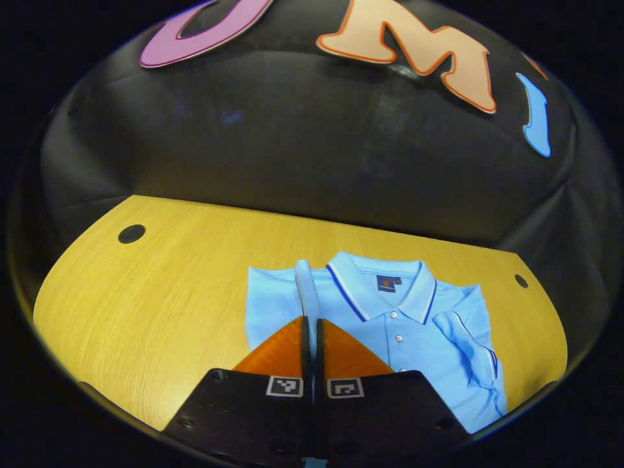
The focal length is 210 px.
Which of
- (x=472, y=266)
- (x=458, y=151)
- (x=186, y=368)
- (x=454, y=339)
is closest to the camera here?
(x=186, y=368)

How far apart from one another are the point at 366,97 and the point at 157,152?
340 millimetres

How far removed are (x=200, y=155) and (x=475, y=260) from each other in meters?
0.547

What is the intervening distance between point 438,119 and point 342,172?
7.31 inches

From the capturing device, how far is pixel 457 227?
35.7 centimetres

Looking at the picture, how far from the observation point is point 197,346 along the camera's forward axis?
0.452 feet

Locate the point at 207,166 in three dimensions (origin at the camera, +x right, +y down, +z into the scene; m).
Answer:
(-0.165, -0.121, 0.281)

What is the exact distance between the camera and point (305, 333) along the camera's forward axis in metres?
0.118

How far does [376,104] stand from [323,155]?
0.115 m

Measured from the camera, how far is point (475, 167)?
269mm

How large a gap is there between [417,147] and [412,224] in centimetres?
16.2

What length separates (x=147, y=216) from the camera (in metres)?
0.280

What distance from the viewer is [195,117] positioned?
226 mm

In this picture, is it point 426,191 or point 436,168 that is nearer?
point 436,168

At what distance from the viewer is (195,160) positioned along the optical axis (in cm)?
27.4

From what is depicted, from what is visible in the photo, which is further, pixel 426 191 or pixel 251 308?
pixel 426 191

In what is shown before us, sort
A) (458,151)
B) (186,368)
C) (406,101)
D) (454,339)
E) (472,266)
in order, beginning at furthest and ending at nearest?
(472,266)
(458,151)
(406,101)
(454,339)
(186,368)

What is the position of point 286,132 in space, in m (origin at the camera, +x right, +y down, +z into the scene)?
(-0.035, -0.159, 0.254)

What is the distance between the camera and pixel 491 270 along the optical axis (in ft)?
0.993

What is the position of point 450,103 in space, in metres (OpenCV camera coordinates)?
(0.211, -0.231, 0.203)

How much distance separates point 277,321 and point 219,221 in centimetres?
20.7

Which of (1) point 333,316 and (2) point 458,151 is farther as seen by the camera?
(2) point 458,151

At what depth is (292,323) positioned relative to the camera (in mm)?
131
